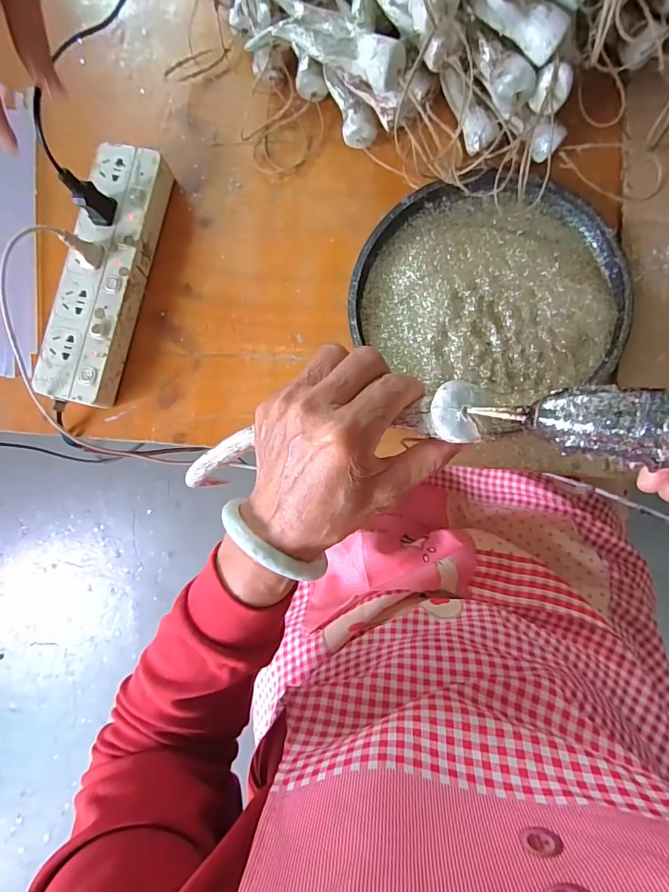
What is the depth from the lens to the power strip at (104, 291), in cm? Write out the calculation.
Edges: (139, 147), (70, 402)
Physical size parallel to the image plane ≈ 25.8 cm
Size in the image = sqrt((139 - 70)^2 + (402 - 147)^2) = 264 px
Focal length ≈ 430 px
Distance = focal length * physical size / size in the image = 430 * 25.8 / 264 = 42.0 cm
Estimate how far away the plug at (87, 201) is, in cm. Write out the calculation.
Edges: (57, 175), (114, 218)
Physical size parallel to the image plane ≈ 6.4 cm
Size in the image = sqrt((114 - 57)^2 + (218 - 175)^2) = 71 px
Distance = focal length * physical size / size in the image = 430 * 6.4 / 71 = 38.8 cm
